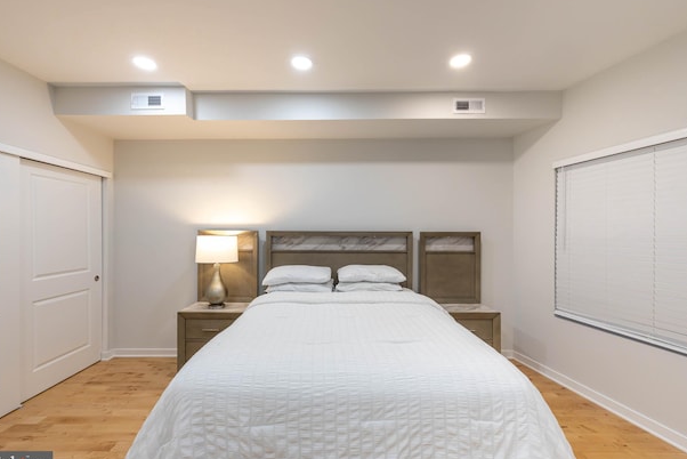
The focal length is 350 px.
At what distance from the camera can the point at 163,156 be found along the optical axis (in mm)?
3560

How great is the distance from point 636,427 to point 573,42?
2.46 metres

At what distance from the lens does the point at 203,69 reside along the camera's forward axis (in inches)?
100

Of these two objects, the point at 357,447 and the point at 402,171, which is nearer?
the point at 357,447

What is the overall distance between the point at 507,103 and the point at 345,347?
96.0 inches

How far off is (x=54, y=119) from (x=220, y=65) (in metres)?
1.53

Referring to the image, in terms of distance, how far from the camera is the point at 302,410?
137 cm

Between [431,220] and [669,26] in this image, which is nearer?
[669,26]

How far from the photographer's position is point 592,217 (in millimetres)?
2705

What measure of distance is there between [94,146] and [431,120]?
3074 millimetres

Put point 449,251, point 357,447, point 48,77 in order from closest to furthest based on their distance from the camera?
point 357,447, point 48,77, point 449,251

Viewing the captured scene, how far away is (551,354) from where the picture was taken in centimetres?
308

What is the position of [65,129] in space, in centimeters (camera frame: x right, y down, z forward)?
(-232, -83, 295)

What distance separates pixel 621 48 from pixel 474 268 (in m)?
2.00

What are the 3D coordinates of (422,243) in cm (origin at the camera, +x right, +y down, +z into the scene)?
(77, 14, 346)

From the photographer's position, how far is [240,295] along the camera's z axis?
343cm

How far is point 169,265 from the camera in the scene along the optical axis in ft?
11.7

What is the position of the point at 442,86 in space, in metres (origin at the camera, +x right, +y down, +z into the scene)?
(0.78, -1.13, 2.84)

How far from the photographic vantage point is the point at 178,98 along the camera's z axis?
2847 mm

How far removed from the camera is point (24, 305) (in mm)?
2584

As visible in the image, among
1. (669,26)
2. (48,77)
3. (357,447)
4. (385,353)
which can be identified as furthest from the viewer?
(48,77)

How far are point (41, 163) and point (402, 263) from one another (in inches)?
123

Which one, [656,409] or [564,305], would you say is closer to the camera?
[656,409]
